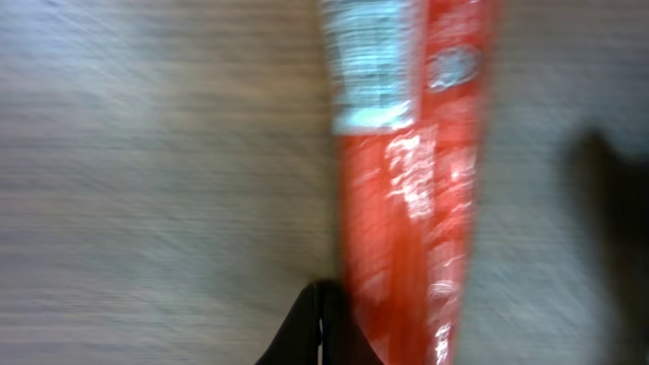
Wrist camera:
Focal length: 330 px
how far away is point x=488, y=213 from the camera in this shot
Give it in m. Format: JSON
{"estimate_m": 0.087}
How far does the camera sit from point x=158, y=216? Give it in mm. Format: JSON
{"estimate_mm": 87}
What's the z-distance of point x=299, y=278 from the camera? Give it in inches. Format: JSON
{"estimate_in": 3.7}
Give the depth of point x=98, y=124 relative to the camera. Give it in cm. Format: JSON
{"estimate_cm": 8.0}
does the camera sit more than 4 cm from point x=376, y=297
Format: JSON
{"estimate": true}
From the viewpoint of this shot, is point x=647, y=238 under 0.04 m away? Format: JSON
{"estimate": false}
